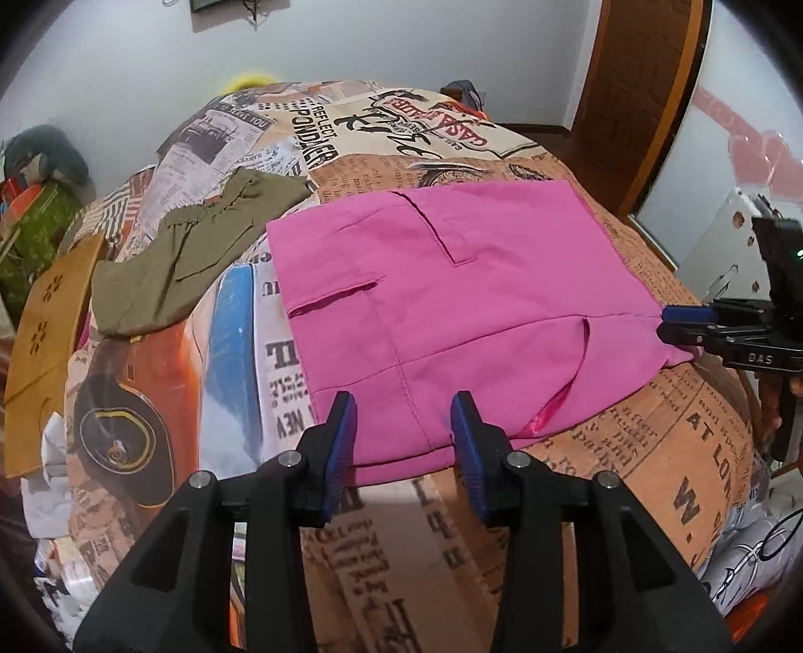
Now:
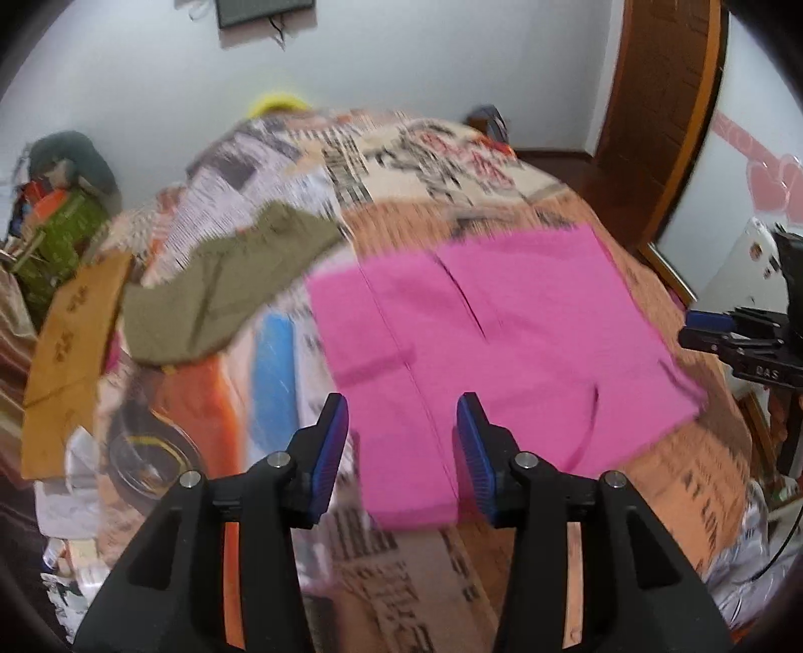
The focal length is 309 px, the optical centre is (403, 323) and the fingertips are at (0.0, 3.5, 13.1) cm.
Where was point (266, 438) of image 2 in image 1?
[221, 390]
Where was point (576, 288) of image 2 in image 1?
[554, 231]
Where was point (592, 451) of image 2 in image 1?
[583, 384]
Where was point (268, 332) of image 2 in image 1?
[230, 285]
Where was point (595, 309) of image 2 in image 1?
[576, 251]
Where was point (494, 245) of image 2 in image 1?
[465, 189]
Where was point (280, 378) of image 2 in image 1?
[239, 327]
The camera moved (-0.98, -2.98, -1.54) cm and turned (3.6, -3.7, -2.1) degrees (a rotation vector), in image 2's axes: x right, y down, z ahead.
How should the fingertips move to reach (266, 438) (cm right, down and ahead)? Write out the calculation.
Match in image 1: (221, 390)
Lens distortion: too large to triangulate
Estimated depth: about 17.2 cm
Right of the camera: about -8.7 cm
Down from the camera: about 7.3 cm
Offset = (right, down, depth) - fingertips = (-8.7, 7.3, 17.2) - (0.0, 3.5, 13.1) = (-8.7, 3.8, 4.1) cm
Between the fingers? no
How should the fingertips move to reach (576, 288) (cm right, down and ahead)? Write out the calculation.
Match in image 1: (554, 231)
Lens distortion: too large to triangulate
Estimated depth: about 26.7 cm
Right of the camera: about 17.0 cm
Down from the camera: about -3.4 cm
Offset = (right, down, depth) - fingertips = (17.0, -3.4, 26.7) - (0.0, 3.5, 13.1) = (17.0, -6.9, 13.6) cm
Between the fingers? no
